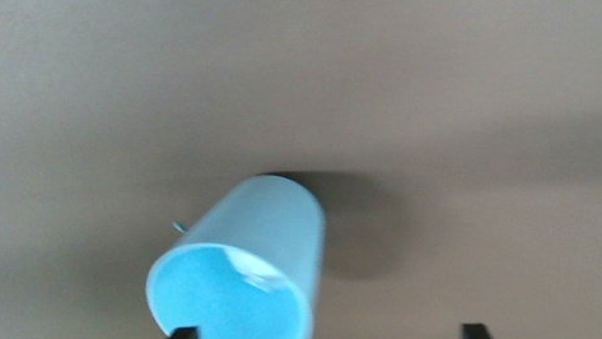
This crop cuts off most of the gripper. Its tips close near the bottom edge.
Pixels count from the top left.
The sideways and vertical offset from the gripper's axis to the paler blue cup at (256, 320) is 4.2 centimeters to the left and 2.9 centimeters down.
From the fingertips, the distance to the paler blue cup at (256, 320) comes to 9.0 centimeters.
